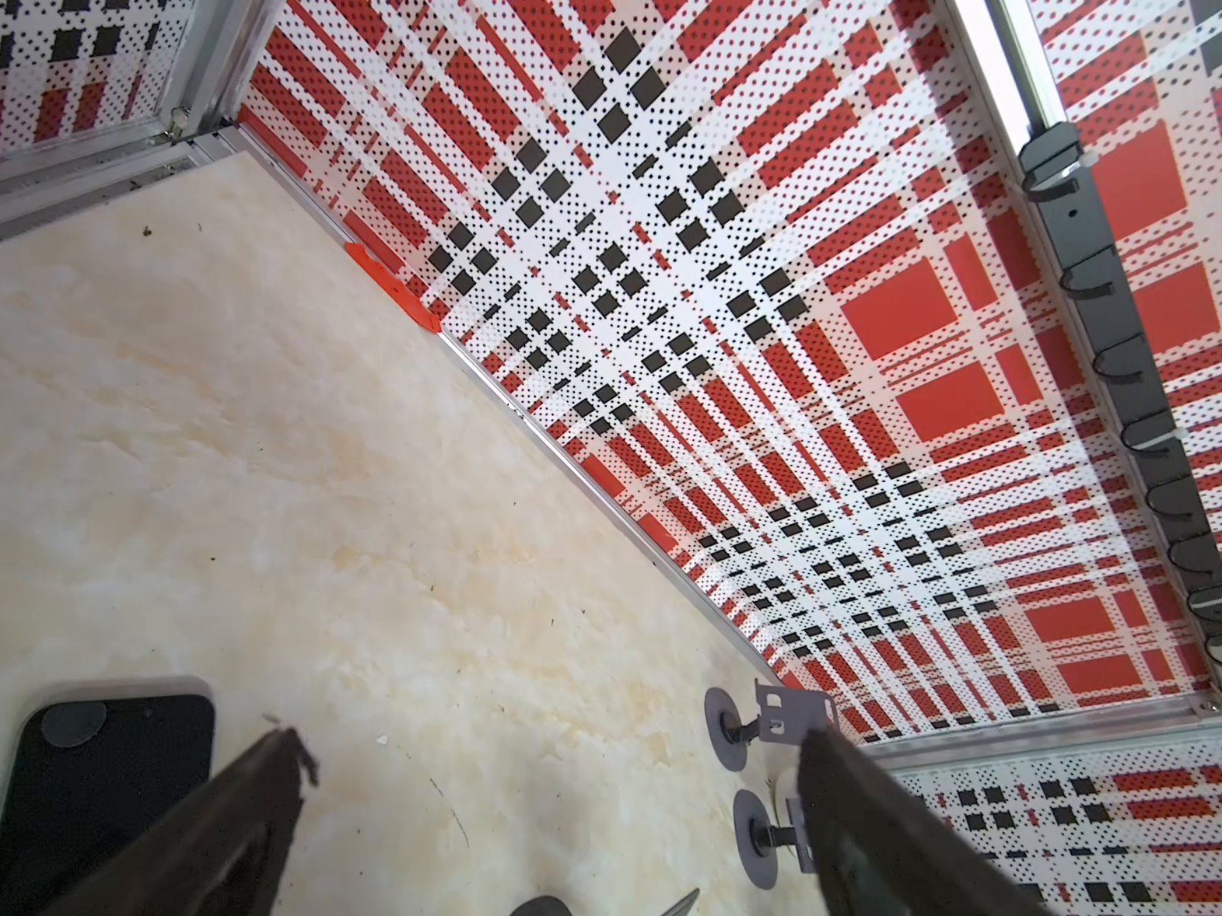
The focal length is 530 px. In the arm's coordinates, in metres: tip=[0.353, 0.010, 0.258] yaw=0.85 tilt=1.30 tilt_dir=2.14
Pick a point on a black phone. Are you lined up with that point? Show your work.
Black phone: at (111, 760)
Spot straight below the gripper: (135, 876)
Offset right in the image ~ -0.028 m
Offset up in the image ~ 0.037 m
Image right, in the arm's axes = (cos(yaw), sin(yaw)) = (cos(0.85), sin(0.85)) = (0.660, 0.751)
Image up, in the arm's axes = (-sin(yaw), cos(yaw)) = (-0.751, 0.660)
Move = offset right * image right + offset up * image up = -0.028 * (0.660, 0.751) + 0.037 * (-0.751, 0.660) = (-0.046, 0.003) m
Goal = tip + move = (0.353, 0.010) + (-0.046, 0.003) = (0.307, 0.013) m
Distance to move = sqrt((-0.046)**2 + 0.003**2) = 0.046 m
Lined up (within 0.02 m)? 0.046 >= 0.02, so no
